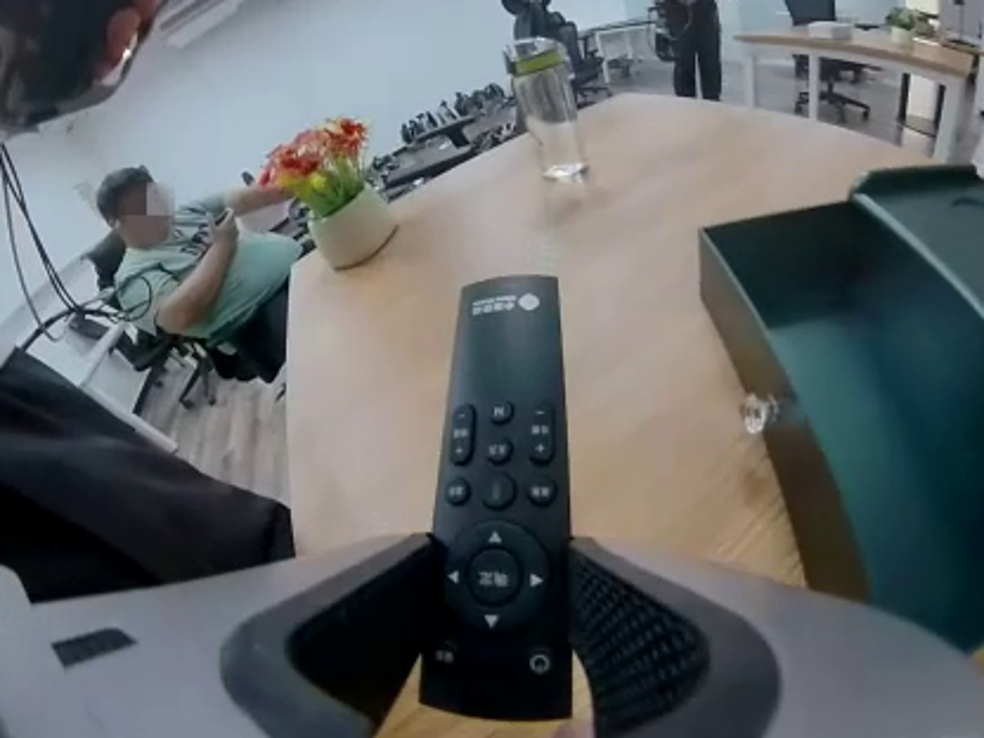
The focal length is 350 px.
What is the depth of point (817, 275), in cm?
19.9
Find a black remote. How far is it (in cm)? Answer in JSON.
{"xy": [497, 639], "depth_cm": 9.0}
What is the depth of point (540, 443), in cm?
11.1
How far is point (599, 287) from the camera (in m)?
0.28
